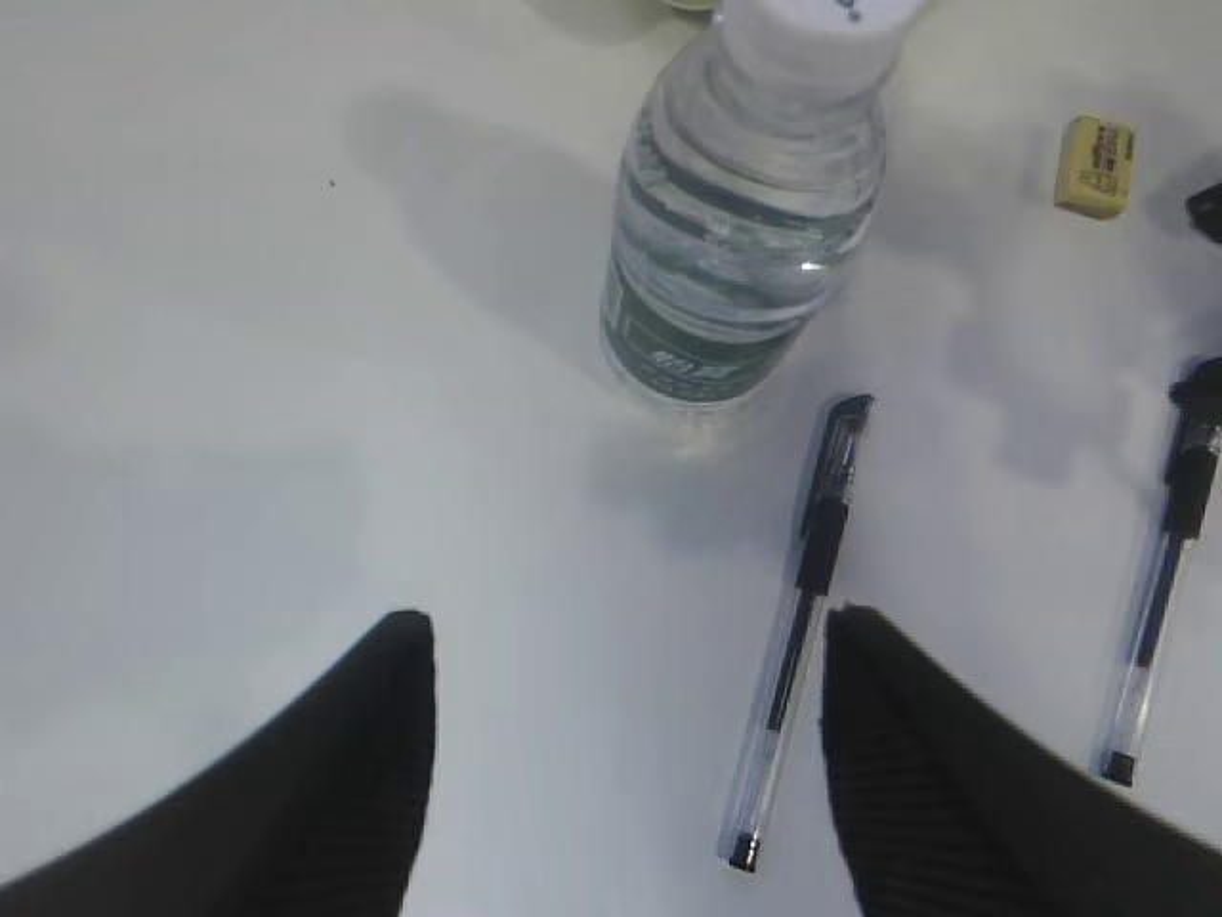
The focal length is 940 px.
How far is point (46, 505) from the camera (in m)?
0.290
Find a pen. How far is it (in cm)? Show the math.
Pixel: (825, 516)
Endpoints: (736, 867), (854, 398)
Span in the image = √((854 − 736)² + (867 − 398)²) = 484 px
True span ≈ 14.9 cm
Depth = focal length × true span / span in the image = 940 × 14.9 / 484 = 28.9 cm
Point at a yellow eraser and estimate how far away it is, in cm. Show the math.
Pixel: (1096, 151)
Endpoints: (1088, 215), (1103, 120)
Span in the image = √((1103 − 1088)² + (215 − 120)²) = 96 px
True span ≈ 3.5 cm
Depth = focal length × true span / span in the image = 940 × 3.5 / 96 = 34.3 cm
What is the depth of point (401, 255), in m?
0.320
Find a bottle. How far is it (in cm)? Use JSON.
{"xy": [753, 153], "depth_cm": 17.8}
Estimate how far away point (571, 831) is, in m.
0.277
